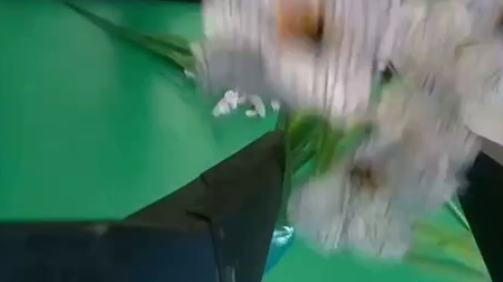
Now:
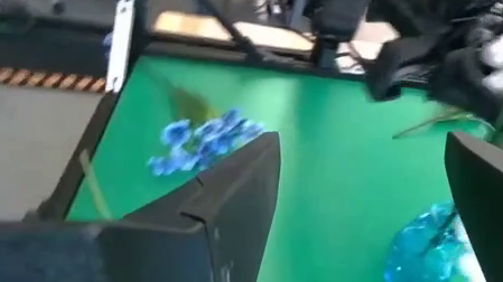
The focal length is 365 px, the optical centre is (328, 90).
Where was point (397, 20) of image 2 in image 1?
out of view
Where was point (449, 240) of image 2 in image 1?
hidden
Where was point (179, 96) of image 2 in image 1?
out of view
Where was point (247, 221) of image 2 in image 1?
on the gripper
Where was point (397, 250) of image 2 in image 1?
hidden
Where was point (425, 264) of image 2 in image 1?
hidden
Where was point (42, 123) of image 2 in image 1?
out of view
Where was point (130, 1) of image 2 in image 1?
out of view
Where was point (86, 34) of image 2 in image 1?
out of view
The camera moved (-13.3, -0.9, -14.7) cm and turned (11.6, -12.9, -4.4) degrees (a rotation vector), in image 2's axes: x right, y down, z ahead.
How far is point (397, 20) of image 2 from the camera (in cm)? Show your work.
Match in image 1: out of view, so can't triangulate
Depth ≈ 38.0 cm
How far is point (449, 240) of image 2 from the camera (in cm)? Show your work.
Match in image 1: hidden, so can't triangulate
Depth ≈ 37.1 cm
